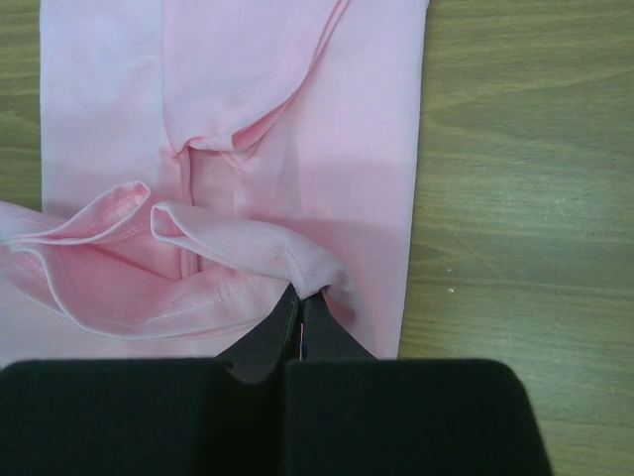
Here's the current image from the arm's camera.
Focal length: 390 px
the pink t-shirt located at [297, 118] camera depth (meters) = 0.217
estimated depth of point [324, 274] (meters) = 0.137
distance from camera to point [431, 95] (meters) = 0.201
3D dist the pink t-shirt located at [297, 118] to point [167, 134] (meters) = 0.073
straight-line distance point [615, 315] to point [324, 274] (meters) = 0.158
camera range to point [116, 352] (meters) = 0.225
